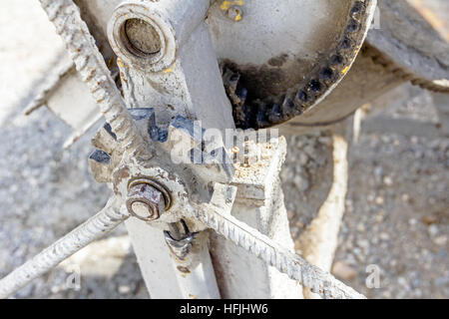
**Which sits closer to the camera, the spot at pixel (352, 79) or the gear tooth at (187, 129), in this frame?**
The gear tooth at (187, 129)

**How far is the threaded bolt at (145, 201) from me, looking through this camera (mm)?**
About 572mm

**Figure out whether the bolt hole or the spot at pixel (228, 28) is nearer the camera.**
The bolt hole

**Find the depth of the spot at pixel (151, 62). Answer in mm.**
About 561mm

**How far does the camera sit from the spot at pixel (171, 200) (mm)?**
About 587mm

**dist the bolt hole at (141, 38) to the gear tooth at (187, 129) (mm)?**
About 70mm

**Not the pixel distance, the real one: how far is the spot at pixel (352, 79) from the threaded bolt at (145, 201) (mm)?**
About 323mm

